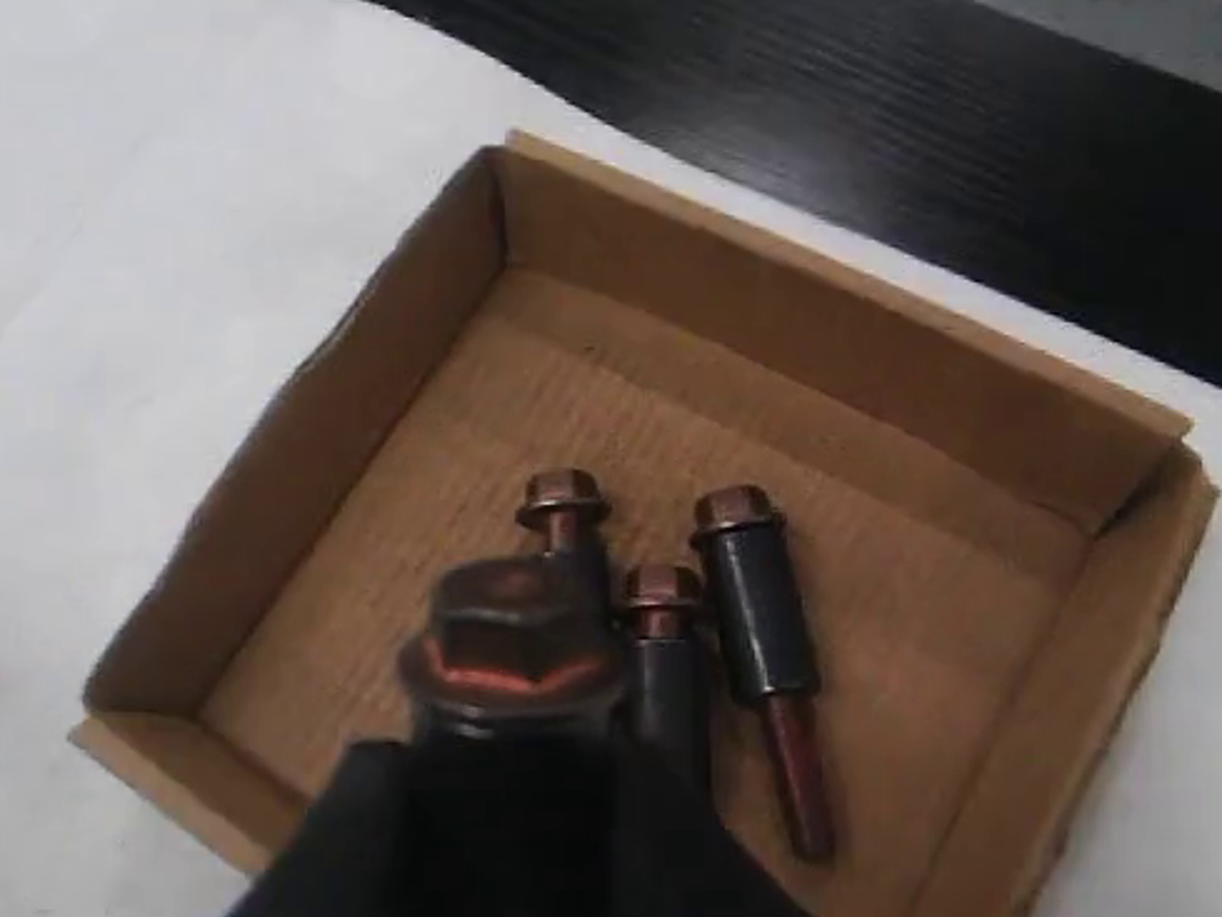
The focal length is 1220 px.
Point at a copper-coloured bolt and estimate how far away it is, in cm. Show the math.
Location: (740, 543)
Endpoints: (728, 487), (813, 860)
Size in pixels = sqrt((813 - 728)^2 + (860 - 487)^2) = 383 px
Real size: about 7.7 cm
Depth = focal length * real size / size in pixels = 1220 * 7.7 / 383 = 24.5 cm
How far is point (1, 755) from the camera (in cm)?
27.3
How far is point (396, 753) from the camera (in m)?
0.113
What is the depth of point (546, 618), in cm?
10.5
